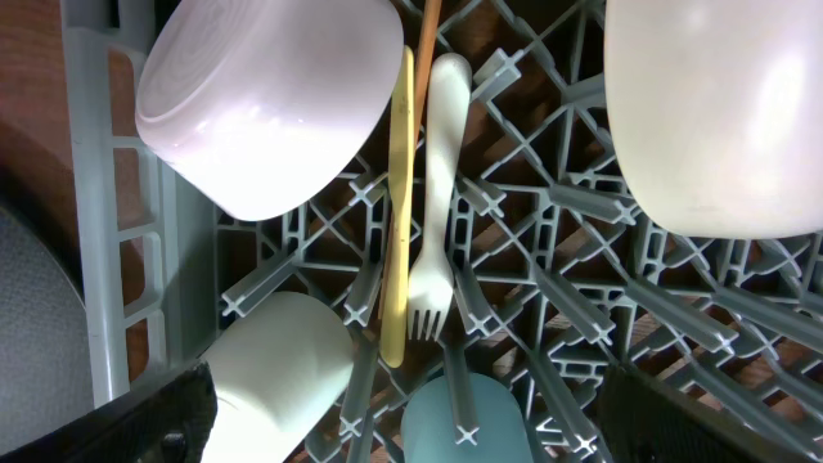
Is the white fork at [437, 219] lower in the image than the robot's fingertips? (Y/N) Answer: N
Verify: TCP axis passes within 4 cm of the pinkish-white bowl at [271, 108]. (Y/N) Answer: N
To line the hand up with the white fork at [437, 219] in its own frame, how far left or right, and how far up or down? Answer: Right by 1.6 cm / down by 2.1 cm
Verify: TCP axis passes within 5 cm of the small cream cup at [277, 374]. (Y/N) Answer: N
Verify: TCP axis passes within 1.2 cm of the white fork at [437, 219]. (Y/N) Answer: N
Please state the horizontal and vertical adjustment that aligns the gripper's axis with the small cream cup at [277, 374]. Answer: Left by 6.0 cm / down by 6.8 cm
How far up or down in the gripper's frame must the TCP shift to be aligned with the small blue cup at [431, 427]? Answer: Down by 12.0 cm
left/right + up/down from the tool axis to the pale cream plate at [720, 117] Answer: Right by 9.6 cm / up by 5.0 cm
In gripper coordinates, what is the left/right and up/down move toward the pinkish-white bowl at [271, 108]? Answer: Left by 4.5 cm / up by 5.1 cm
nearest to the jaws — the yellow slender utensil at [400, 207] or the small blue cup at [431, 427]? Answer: The yellow slender utensil
